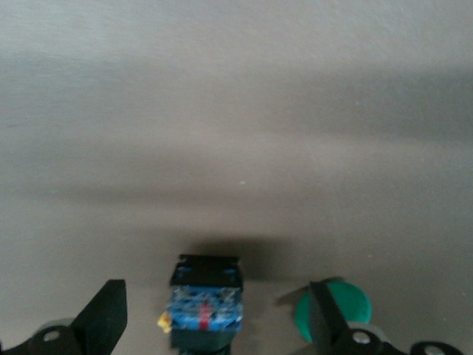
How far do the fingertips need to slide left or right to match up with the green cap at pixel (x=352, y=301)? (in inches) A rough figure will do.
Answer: 3 in to the right
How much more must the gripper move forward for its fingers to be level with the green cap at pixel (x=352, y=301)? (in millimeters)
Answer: 13 mm
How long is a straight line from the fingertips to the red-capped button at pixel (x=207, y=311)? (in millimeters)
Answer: 7 mm
